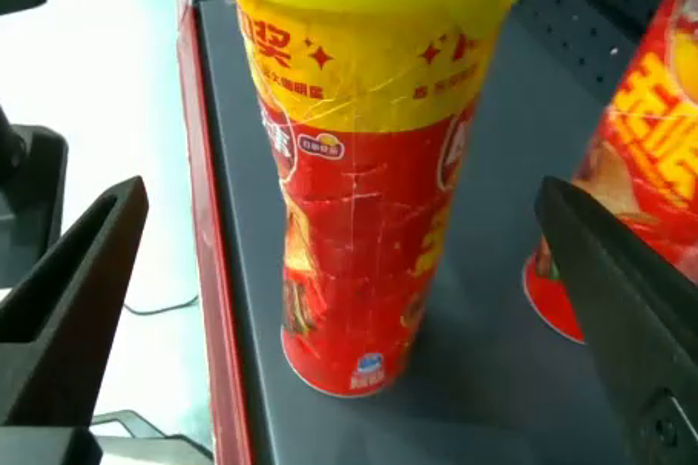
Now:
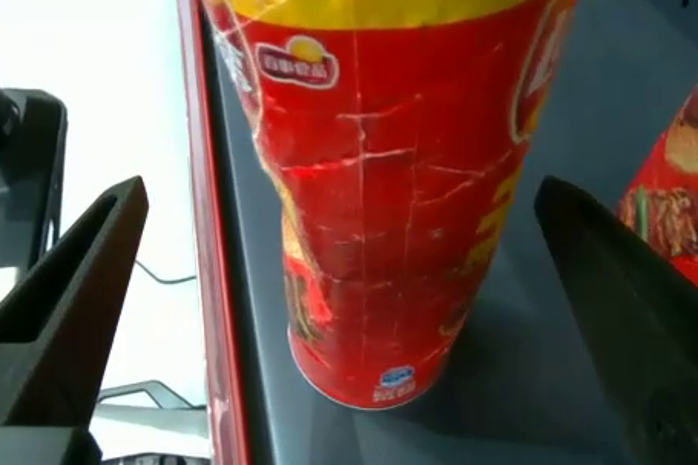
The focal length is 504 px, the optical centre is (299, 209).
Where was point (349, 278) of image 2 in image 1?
[341, 276]
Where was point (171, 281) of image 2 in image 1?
[149, 312]
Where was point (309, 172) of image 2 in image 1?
[321, 204]
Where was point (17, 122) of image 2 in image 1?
[24, 155]
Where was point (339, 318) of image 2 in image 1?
[332, 308]
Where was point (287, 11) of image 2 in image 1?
[320, 121]
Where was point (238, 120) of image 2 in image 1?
[236, 162]
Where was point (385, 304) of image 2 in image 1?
[362, 297]
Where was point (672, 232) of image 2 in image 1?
hidden
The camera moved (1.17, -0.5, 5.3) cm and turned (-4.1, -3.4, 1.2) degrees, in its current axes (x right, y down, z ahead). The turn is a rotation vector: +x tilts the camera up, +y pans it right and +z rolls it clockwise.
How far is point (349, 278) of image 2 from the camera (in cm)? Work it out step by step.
Same point in image 1: (341, 276)
Lens distortion: small
Corrected for the turn = (341, 276) rotated by (4.1, 3.4, -1.2) degrees = (372, 239)
Disparity in y = 239 − 278 = -39 px
Pixels from centre = 239 − 209 = 30 px
Depth = (focal length × move down − pixels from centre × move ahead) ÷ disparity = (504 × (-0.5) − 30 × 5.3) ÷ (-39) = (-252 − 159) ÷ (-39) = -411 ÷ (-39) = 10.5 cm
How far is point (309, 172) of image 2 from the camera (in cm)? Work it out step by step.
Same point in image 1: (321, 204)
Lens distortion: small
Corrected for the turn = (321, 204) rotated by (4.1, 3.4, -1.2) degrees = (351, 167)
Disparity in x = 351 − 309 = 42 px
Pixels from centre = 351 − 299 = 52 px
Depth = (focal length × move right − pixels from centre × move ahead) ÷ disparity = (504 × 1.17 − 52 × 5.3) ÷ 42 = (589.68 − 275.6) ÷ 42 = 314.08 ÷ 42 = 7.5 cm
